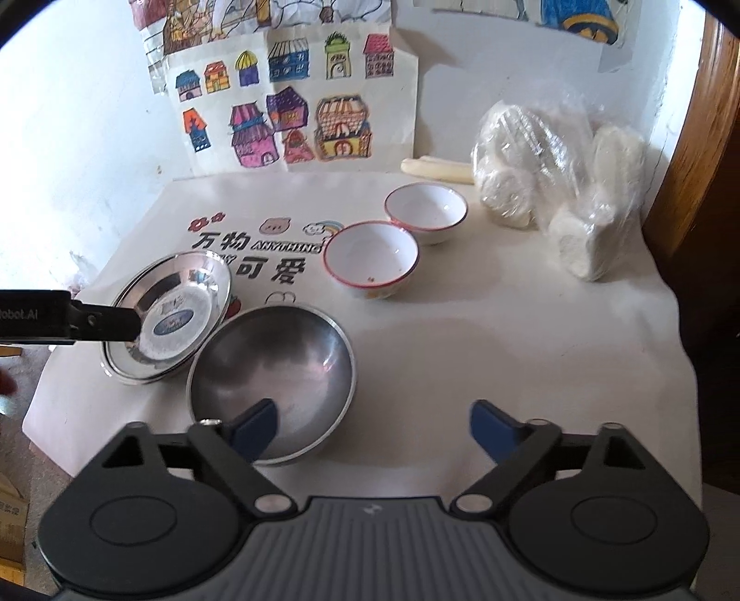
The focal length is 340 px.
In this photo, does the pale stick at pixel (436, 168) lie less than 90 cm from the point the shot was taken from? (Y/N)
Y
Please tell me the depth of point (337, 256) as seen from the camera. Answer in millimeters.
It's about 331 mm away.
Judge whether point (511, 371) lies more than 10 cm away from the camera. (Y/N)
Y
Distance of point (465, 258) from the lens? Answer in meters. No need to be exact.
Looks like 0.35 m.
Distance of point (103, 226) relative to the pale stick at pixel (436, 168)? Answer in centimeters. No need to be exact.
About 80 cm, straight-line.
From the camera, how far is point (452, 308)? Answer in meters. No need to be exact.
0.31 m from the camera.
